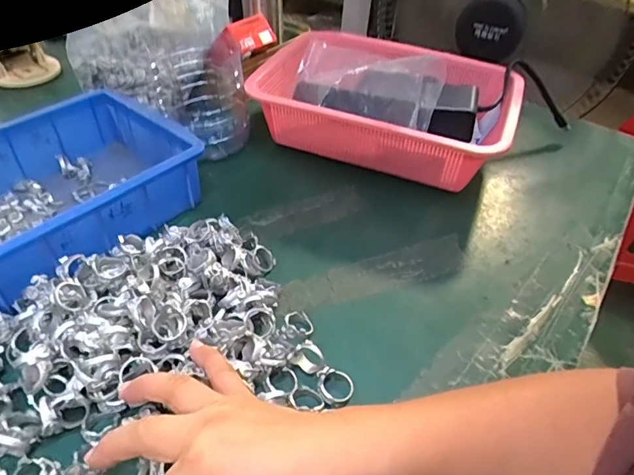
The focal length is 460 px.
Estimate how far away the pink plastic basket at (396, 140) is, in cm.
57.5
